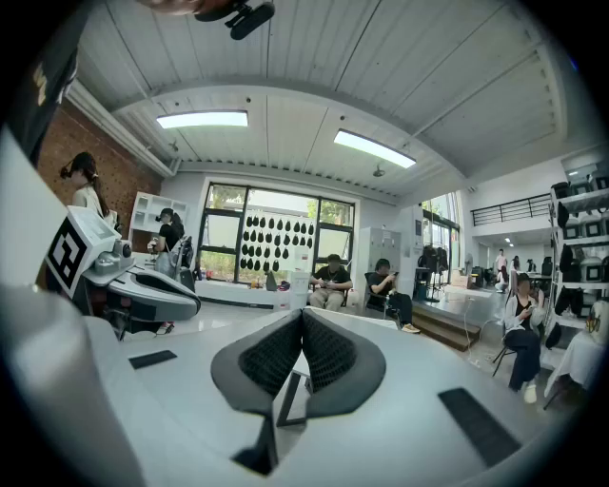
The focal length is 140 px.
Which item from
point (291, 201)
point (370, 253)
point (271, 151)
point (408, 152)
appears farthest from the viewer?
point (291, 201)

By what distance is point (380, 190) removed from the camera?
10.814 feet

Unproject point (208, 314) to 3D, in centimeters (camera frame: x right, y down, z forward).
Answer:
(-158.5, 124.3, 195.4)

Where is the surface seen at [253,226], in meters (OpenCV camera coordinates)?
(-1.141, -0.281, 3.088)

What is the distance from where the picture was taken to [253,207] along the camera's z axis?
10.255 feet

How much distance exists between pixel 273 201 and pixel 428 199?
11.721 feet

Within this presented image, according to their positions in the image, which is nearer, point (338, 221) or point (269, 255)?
point (269, 255)

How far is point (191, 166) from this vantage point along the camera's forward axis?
243.4 centimetres

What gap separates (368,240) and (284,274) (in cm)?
196.5

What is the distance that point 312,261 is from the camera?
3.301 meters

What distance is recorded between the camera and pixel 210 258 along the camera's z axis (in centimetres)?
285.1

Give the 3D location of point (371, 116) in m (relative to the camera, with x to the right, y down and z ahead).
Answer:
(0.732, -1.348, 1.197)

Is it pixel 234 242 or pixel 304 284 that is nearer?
pixel 304 284

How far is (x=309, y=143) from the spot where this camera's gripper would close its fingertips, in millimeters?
2497

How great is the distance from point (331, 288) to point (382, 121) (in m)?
2.375

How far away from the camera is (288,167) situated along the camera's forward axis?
2.798m

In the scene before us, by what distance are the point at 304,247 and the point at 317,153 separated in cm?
172.7

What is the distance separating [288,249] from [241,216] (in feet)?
4.302

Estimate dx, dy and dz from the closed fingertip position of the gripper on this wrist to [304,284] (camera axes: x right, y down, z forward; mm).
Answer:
(-6, 799, 2501)

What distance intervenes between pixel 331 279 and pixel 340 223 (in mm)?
1704

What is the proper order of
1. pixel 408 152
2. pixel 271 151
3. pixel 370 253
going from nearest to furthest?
pixel 408 152 → pixel 271 151 → pixel 370 253

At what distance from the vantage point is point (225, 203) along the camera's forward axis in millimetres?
3011

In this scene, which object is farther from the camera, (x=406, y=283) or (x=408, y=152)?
(x=406, y=283)

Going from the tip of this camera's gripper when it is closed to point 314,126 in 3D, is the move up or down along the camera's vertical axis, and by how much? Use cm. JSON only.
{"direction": "up", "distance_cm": 162.3}

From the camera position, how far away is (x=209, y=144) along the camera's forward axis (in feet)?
6.589

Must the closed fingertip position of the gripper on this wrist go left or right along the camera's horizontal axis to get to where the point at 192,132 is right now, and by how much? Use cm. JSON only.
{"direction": "left", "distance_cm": 183.3}

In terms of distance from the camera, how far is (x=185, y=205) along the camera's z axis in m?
2.437
